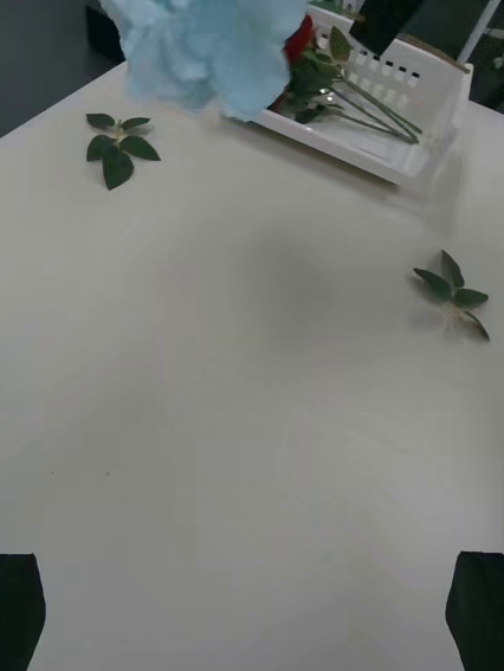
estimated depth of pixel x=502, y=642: 8.8 centimetres
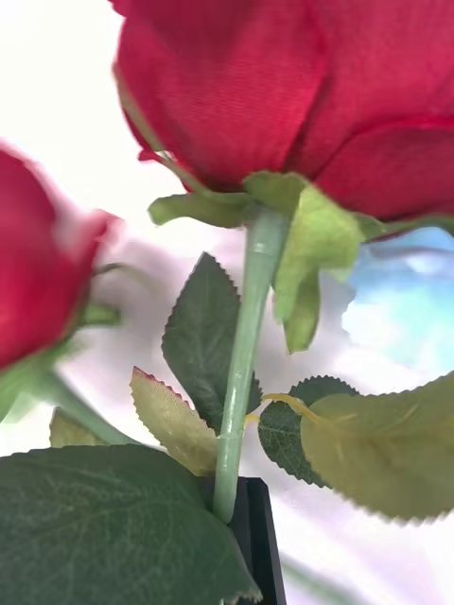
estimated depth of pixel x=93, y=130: 13.6 centimetres
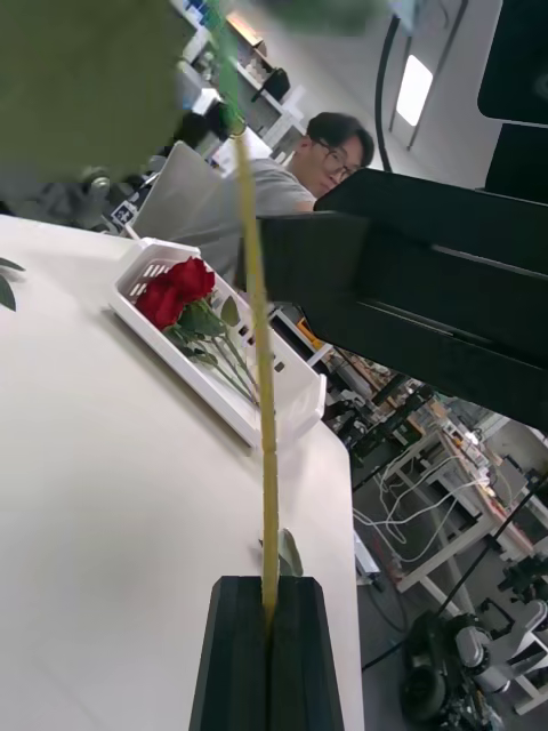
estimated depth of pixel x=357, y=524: 285.2 centimetres
